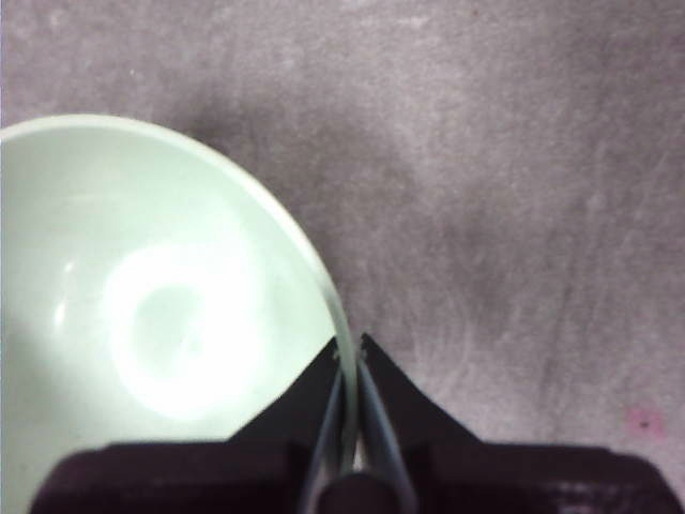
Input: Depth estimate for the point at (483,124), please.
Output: 16.7 centimeters.
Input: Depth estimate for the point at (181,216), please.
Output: 16.0 centimeters.
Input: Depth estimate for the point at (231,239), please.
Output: 16.2 centimeters.
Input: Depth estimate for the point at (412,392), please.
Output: 9.8 centimeters.
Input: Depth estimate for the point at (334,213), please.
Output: 17.5 centimeters.
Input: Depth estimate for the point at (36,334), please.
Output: 16.0 centimeters.
